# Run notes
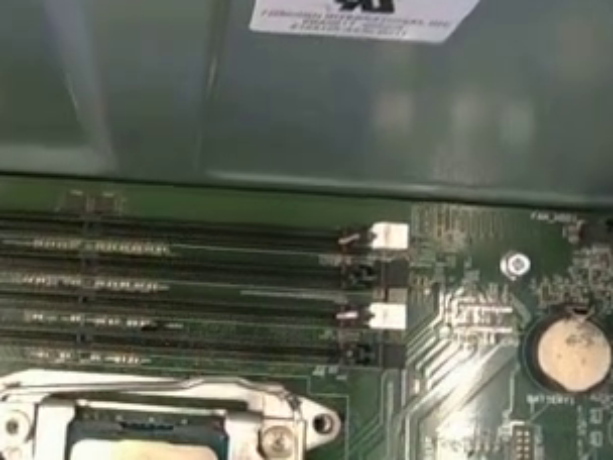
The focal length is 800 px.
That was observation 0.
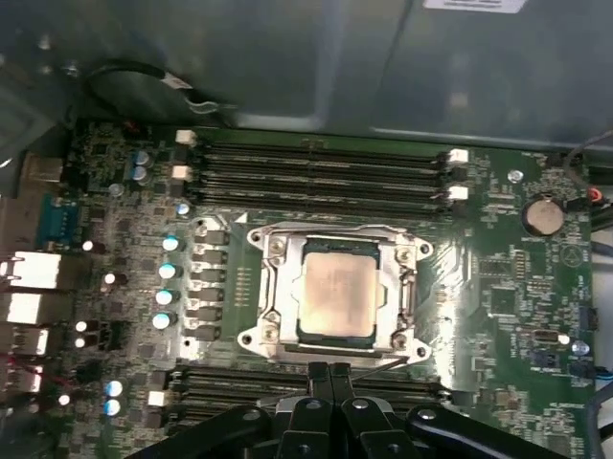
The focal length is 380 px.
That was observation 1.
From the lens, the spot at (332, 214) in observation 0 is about 22 cm away.
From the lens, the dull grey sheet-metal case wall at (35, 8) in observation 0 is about 12 cm away.
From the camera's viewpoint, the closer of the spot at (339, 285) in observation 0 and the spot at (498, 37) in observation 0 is the spot at (498, 37) in observation 0.
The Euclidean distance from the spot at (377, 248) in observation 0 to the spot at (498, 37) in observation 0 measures 9 cm.
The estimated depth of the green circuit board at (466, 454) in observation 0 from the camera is 22 cm.
